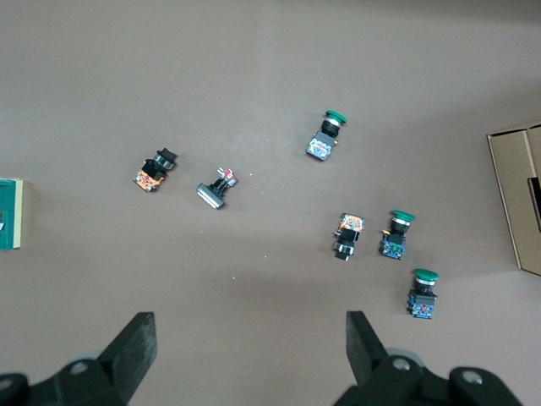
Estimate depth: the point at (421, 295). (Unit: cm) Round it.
Roughly 55 centimetres.

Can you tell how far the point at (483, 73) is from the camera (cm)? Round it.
Roughly 54 centimetres.

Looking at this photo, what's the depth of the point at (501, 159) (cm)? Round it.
Roughly 53 centimetres.

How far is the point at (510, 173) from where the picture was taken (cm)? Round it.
Roughly 52 centimetres.

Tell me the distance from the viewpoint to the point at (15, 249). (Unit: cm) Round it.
Roughly 58 centimetres.

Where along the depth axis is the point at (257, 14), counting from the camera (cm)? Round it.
Roughly 55 centimetres.

